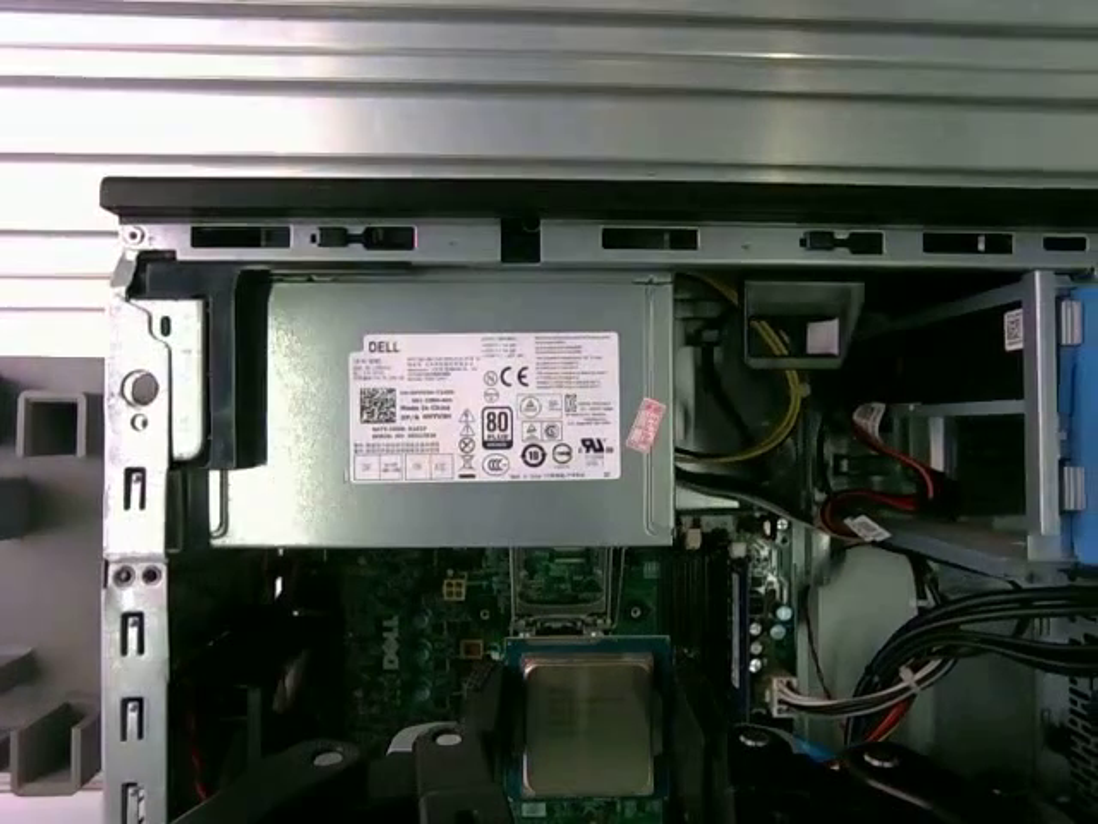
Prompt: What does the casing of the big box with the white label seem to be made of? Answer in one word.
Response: Metal

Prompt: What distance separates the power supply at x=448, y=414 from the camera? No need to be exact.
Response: Around 0.20 metres.

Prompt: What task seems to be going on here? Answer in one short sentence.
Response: A robot gripper seems to be working on the processor inside an open desktop computer.

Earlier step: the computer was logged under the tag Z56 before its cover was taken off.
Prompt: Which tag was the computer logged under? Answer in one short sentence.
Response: The computer was logged under the tag Z56.

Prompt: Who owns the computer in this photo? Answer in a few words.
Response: Can't tell from the photo.

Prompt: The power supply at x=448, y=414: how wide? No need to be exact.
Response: Around 0.11 metres.

